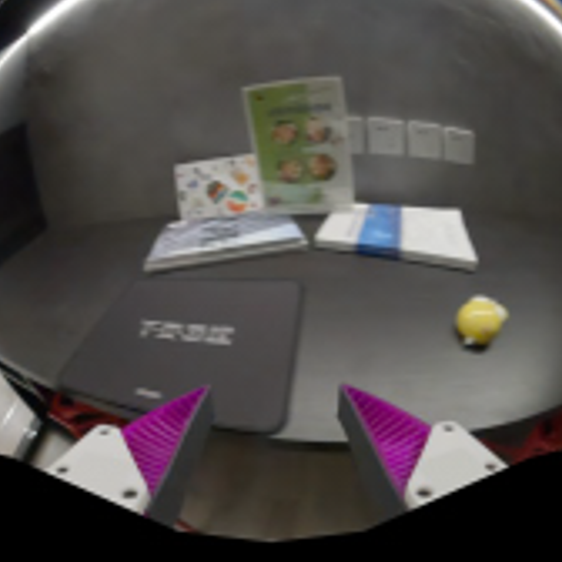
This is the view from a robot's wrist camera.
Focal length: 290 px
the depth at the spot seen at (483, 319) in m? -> 0.289 m
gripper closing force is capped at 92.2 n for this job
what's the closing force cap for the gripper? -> 92.2 n
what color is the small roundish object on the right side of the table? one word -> yellow
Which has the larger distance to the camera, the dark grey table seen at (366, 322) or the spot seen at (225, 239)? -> the spot seen at (225, 239)
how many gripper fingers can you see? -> there are two gripper fingers.
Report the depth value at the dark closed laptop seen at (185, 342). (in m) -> 0.339 m
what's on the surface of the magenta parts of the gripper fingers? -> thin parallel ridges
